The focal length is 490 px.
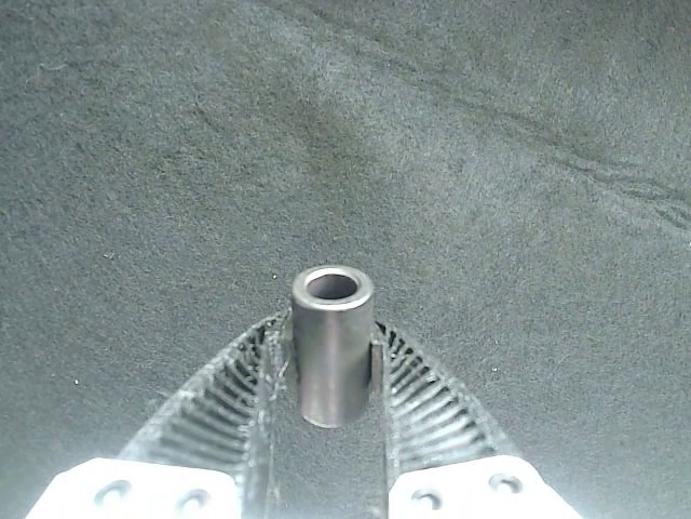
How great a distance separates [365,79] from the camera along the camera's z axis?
222 mm

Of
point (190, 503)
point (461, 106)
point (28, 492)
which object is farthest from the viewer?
point (461, 106)

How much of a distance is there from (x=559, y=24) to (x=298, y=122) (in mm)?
141

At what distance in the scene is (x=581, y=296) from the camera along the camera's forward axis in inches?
9.37

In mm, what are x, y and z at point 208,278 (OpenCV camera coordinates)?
(-55, 11, 204)

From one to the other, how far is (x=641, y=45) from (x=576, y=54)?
4.0 centimetres

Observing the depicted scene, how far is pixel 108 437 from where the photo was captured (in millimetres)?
194

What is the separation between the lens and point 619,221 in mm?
244

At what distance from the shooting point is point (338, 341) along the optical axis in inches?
4.41

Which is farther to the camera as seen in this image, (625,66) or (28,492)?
(625,66)

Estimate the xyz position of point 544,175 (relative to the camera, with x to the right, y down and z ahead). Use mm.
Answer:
(98, -37, 237)

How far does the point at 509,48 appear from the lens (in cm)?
23.7

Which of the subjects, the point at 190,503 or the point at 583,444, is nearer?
the point at 190,503

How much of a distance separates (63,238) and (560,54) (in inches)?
9.47

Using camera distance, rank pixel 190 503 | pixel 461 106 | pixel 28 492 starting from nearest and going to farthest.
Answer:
pixel 190 503 → pixel 28 492 → pixel 461 106

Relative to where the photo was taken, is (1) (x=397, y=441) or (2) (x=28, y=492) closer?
(1) (x=397, y=441)

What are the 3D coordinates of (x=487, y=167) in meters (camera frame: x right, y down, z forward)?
(0.069, -0.040, 0.232)

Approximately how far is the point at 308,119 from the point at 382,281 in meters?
0.079

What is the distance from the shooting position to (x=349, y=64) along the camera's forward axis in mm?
221

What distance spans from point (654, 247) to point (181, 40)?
24.3 centimetres

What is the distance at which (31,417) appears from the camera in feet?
0.618

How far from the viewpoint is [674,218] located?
250 millimetres

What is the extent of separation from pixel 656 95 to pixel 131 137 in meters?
0.255
